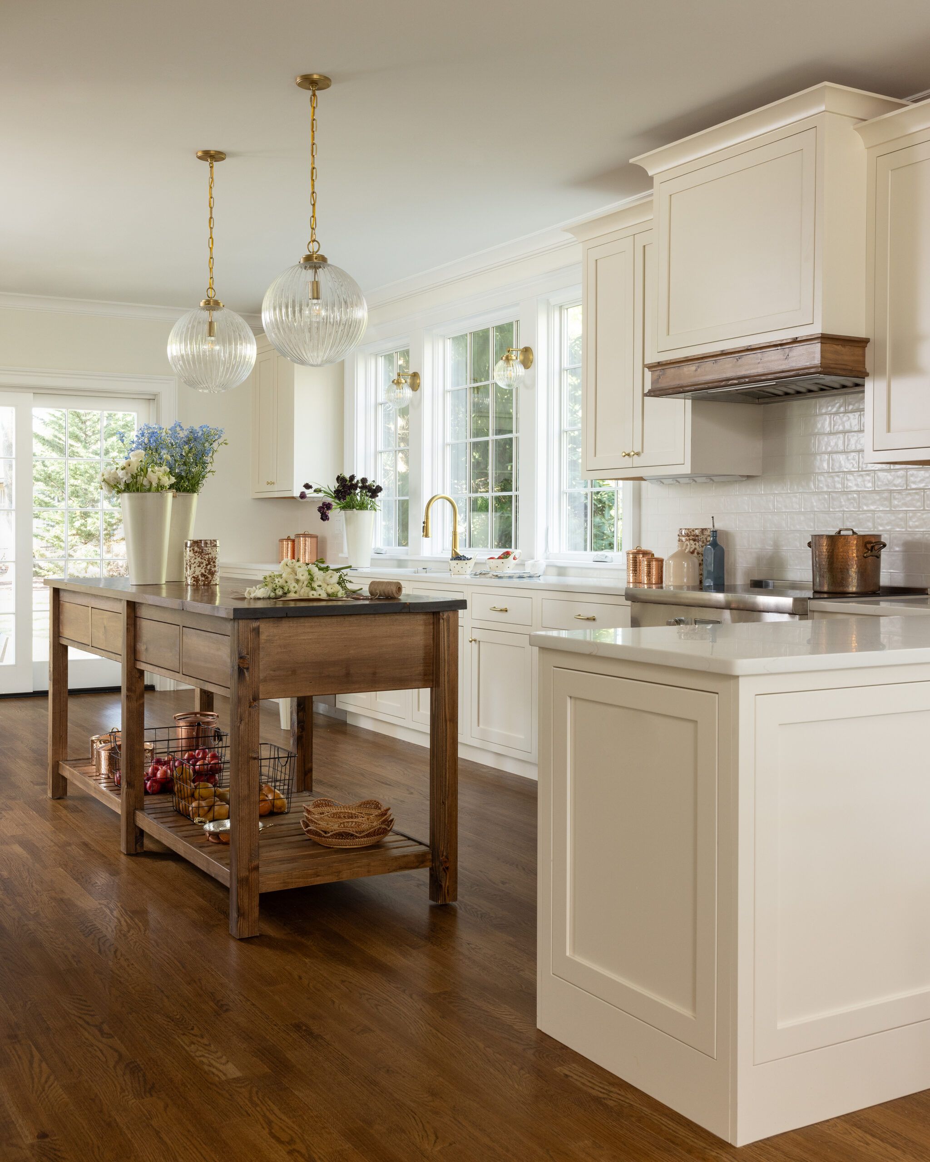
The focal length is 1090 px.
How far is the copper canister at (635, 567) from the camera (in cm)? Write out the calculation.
Endpoints: (639, 546), (639, 585)
Physical size ≈ 16.3 cm
Size in the image = 585 − 546 = 39 px
Depth = focal length × physical size / size in the image = 1090 × 16.3 / 39 = 455.6 cm
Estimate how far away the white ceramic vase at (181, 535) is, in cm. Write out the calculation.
Endpoints: (185, 492), (178, 581)
Physical size ≈ 34.7 cm
Size in the image = √((185 − 178)² + (581 − 492)²) = 89 px
Depth = focal length × physical size / size in the image = 1090 × 34.7 / 89 = 425.0 cm
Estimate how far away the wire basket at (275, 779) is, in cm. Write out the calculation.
Endpoints: (275, 744), (275, 814)
Physical size ≈ 26.5 cm
Size in the image = 814 − 744 = 70 px
Depth = focal length × physical size / size in the image = 1090 × 26.5 / 70 = 412.6 cm
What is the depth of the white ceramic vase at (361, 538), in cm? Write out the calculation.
Endpoints: (359, 509), (356, 568)
Physical size ≈ 35.2 cm
Size in the image = √((359 − 356)² + (568 − 509)²) = 59 px
Depth = focal length × physical size / size in the image = 1090 × 35.2 / 59 = 650.3 cm
